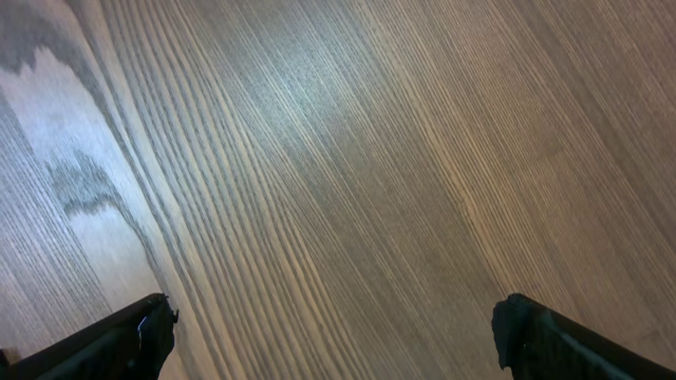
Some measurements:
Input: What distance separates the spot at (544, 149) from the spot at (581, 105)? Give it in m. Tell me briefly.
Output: ~0.050 m
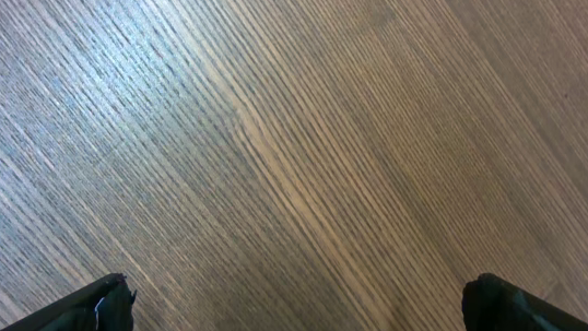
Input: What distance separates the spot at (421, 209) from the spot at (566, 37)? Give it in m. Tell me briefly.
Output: ~0.151 m
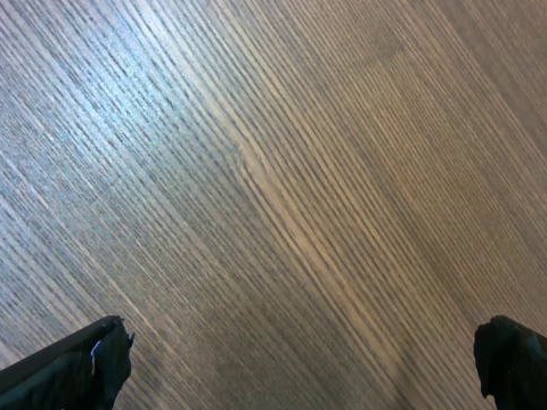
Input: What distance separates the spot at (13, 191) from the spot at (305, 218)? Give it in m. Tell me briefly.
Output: ~0.102 m
